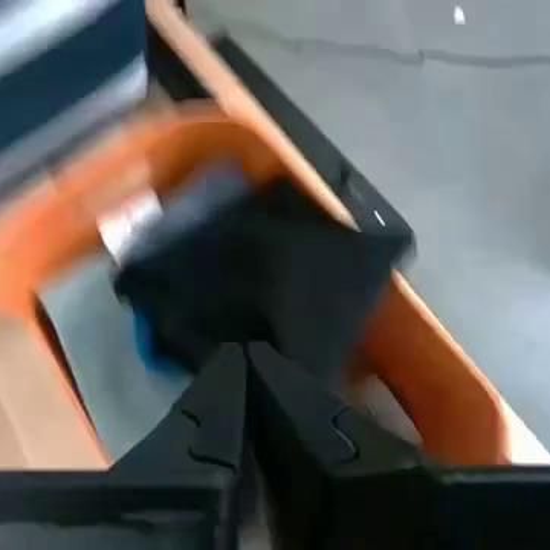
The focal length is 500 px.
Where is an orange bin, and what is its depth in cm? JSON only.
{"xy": [43, 237], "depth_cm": 23.5}
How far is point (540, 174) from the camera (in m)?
1.195
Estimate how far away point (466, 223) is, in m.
1.171
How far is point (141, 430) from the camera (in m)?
0.208
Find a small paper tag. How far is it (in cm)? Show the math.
Position in the image: (121, 223)
Edges: (104, 242), (160, 206)
Size in the image = √((160 − 104)² + (242 − 206)²) = 67 px
Physical size ≈ 3.4 cm
Distance from the camera = focal length × physical size ÷ size in the image = 500 × 3.4 ÷ 67 = 25.4 cm
